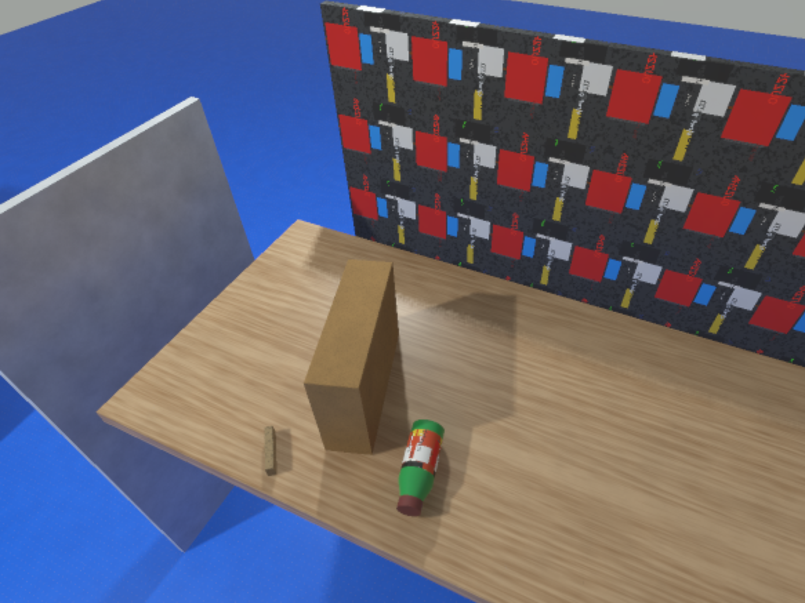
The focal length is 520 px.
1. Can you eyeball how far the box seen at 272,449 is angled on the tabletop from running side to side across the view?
79°
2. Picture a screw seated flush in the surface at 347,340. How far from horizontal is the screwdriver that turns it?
90°
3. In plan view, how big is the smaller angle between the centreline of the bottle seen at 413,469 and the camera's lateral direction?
76°
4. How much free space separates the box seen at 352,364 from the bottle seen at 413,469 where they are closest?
4.7 cm
